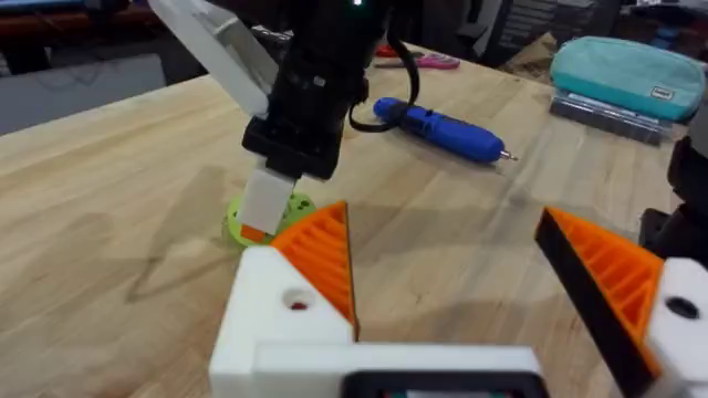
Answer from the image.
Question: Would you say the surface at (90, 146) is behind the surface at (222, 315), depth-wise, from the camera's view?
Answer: yes

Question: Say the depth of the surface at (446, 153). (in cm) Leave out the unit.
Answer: 58.9

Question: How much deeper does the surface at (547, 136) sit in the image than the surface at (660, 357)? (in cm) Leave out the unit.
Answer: 56.9

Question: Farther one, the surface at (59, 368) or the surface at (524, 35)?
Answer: surface at (524, 35)

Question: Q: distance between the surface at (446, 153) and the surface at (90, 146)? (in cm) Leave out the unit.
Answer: 47.1

